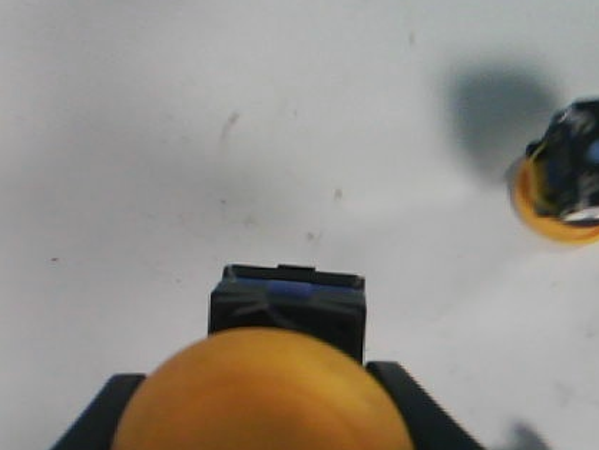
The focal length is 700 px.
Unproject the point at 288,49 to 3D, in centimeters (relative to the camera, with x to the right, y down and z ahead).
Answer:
(-0.5, -7.6, 30.2)

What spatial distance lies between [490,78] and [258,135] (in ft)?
0.327

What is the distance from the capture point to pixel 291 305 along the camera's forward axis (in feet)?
0.369

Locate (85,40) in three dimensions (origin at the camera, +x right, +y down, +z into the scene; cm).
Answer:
(-9.6, -8.2, 30.9)

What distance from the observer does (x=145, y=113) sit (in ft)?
0.996

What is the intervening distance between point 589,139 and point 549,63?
0.251 ft

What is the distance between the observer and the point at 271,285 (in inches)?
4.60

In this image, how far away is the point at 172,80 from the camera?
0.304 meters

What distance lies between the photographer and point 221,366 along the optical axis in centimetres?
9.0

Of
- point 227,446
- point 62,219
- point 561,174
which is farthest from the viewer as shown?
point 62,219

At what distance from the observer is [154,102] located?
0.304 m

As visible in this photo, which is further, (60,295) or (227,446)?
(60,295)

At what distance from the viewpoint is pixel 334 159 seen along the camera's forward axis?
0.971 ft

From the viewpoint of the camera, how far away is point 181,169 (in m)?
0.300

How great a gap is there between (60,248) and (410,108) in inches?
6.28

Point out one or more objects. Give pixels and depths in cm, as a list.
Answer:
- yellow button (262, 449): 8.5 cm

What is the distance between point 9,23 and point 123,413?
0.271 m

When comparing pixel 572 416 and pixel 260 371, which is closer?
pixel 260 371
